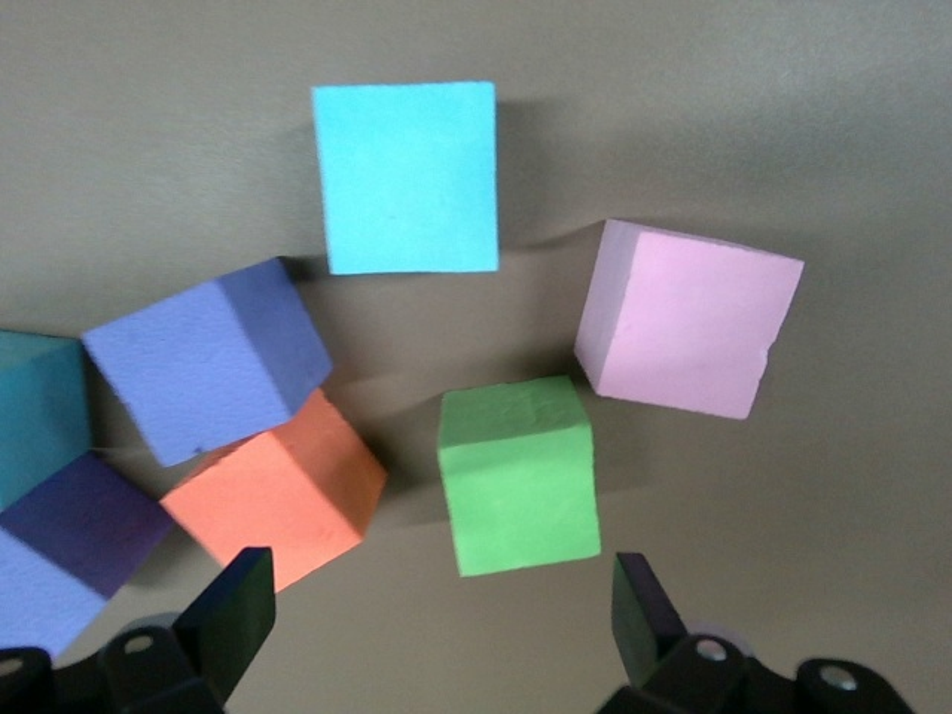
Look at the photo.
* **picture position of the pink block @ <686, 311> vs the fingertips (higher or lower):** higher
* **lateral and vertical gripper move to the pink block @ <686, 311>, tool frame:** 8.4 centimetres to the right / 7.7 centimetres up
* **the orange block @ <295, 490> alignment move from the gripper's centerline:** 6.5 centimetres to the left / 0.5 centimetres up
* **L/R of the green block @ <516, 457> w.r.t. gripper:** right
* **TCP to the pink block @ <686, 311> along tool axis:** 4.9 centimetres
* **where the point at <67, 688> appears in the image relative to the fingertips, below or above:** below
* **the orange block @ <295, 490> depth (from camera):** 23.3 centimetres
